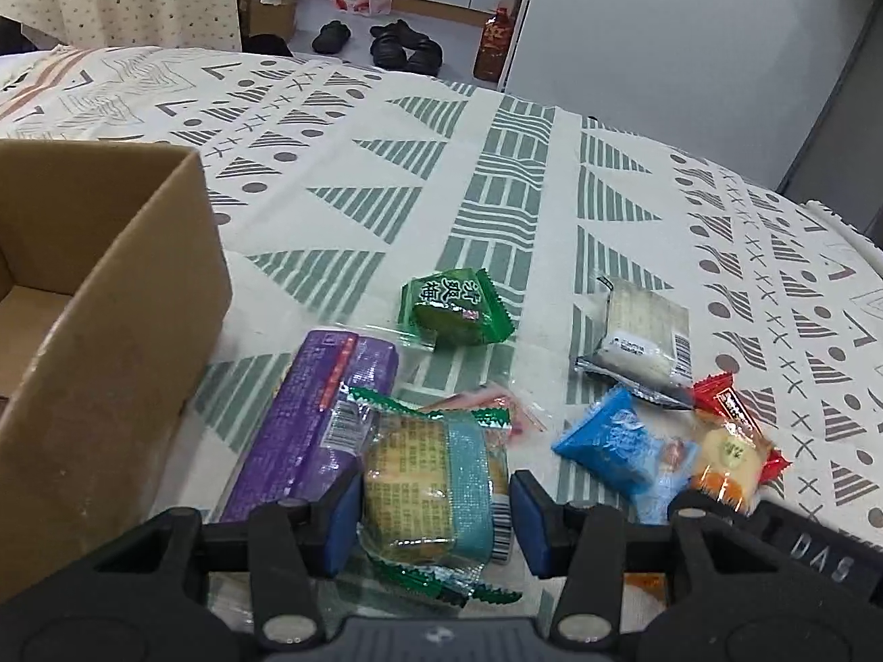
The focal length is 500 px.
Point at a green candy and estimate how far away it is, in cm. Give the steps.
Position in the image: (453, 309)
Opposite edges: (453, 269), (457, 346)
Apparent size = sqrt((457 - 453)^2 + (346 - 269)^2) = 77 px
True size ≈ 3.7 cm
Distance from the camera = focal length * true size / apparent size = 500 * 3.7 / 77 = 24.0 cm
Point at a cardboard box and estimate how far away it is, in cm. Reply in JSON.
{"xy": [105, 329], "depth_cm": 11.5}
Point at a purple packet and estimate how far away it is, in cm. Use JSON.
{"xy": [315, 417], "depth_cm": 17.2}
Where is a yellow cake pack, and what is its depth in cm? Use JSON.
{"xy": [433, 485], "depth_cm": 13.7}
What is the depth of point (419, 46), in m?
1.490
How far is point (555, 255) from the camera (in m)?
0.300
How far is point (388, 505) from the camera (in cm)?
13.3
